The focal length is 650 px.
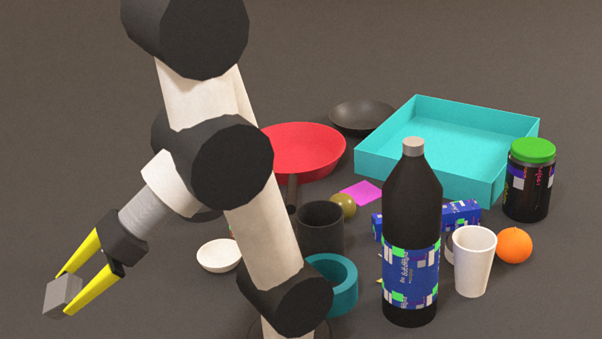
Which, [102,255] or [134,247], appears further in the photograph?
[102,255]

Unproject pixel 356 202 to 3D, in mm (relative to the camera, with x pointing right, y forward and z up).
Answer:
(114, 1328, -67)

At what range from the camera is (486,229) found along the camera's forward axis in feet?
3.457

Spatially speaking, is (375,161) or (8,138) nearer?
(375,161)

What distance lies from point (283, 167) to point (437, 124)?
1.364ft

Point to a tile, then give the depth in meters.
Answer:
(363,192), 1.356 meters

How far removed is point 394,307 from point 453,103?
71.0cm

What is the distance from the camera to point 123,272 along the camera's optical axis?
0.699m

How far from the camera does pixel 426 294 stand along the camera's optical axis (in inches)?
38.92

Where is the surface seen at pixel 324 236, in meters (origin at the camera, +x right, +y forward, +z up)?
(0.040, 1.109, -0.115)

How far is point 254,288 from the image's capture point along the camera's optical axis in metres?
0.899

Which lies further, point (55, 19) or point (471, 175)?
point (55, 19)

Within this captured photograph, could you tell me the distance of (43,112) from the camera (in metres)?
1.822

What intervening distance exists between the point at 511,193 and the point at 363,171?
331mm

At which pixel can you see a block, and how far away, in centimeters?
(61, 294), 71.5 centimeters

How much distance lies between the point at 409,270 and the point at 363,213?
34.4cm

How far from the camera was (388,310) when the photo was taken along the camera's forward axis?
1.026 meters

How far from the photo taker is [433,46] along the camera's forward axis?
2.064 meters

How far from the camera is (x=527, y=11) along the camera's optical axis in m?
2.298

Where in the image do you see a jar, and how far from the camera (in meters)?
(529, 179), 1.178 meters

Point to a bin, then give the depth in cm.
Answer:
[449, 145], 150.3 cm
